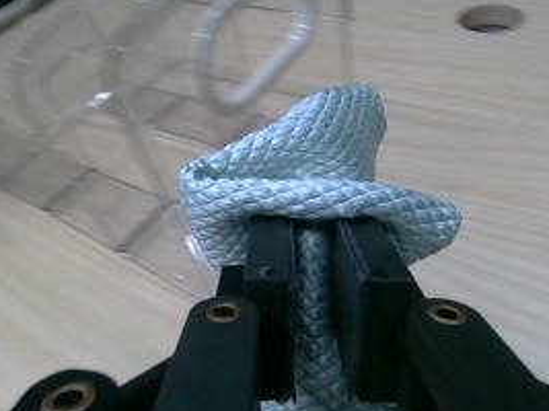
<question>Give the depth of point (280, 350) relative to the camera.</question>
<answer>About 7.4 centimetres.</answer>
<question>Work out how far point (153, 237) is from the camera's viewpoint.</question>
<answer>About 27.2 centimetres.</answer>
<question>How far is point (62, 276) from me, looking through this camera?</question>
<answer>About 26.4 centimetres.</answer>
<question>Camera-to-point (350, 48) range?</question>
<answer>About 37.8 centimetres.</answer>
<question>Give me the range from the camera to point (171, 181).</question>
<answer>About 30.5 centimetres.</answer>
<question>Depth reading at point (515, 85)?</question>
<answer>About 30.6 centimetres.</answer>
<question>From the camera, how far is point (422, 111)?</question>
<answer>About 30.5 centimetres.</answer>
